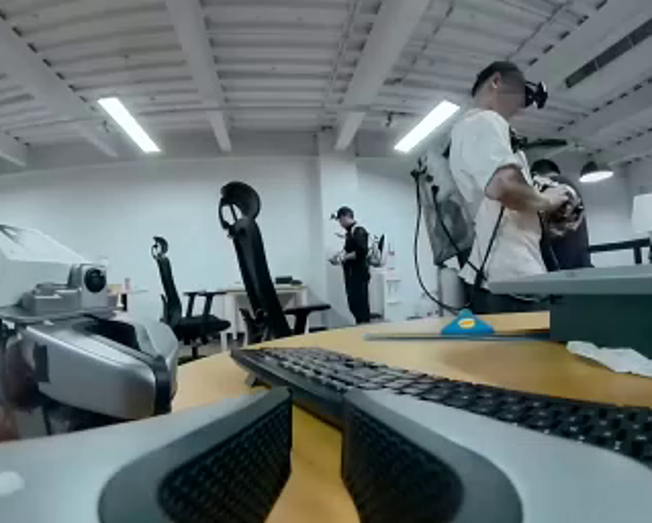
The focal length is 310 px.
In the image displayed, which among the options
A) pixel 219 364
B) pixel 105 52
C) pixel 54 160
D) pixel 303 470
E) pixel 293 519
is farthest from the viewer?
pixel 54 160

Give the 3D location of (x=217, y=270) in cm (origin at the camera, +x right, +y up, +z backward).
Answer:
(-152.5, -13.8, -421.6)

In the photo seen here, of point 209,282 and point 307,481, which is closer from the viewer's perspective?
point 307,481

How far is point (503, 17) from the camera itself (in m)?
2.244

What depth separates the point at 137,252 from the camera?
4056mm

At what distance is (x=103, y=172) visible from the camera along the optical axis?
4053 millimetres

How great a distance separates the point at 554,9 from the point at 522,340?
11.536 feet

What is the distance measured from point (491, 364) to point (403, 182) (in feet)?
15.605

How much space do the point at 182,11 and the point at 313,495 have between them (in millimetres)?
2940

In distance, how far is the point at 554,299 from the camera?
0.408 meters

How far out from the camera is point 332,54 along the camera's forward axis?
2.896 m

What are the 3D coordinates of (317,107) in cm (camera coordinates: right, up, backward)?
(-10.6, 207.7, -387.1)

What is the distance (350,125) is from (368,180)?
3.332ft

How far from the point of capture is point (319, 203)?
4586mm

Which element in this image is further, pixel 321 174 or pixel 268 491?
pixel 321 174

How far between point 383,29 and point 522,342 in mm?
2826

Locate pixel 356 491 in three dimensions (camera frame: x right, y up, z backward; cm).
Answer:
(1.1, -8.0, -9.5)

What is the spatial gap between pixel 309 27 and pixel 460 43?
1.609 meters

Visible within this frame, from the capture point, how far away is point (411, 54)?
2875 millimetres

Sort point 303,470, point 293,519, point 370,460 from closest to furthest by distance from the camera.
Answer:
point 370,460, point 293,519, point 303,470

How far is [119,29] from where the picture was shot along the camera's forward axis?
2.147m

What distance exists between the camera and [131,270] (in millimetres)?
4001

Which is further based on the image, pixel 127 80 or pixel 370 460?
pixel 127 80
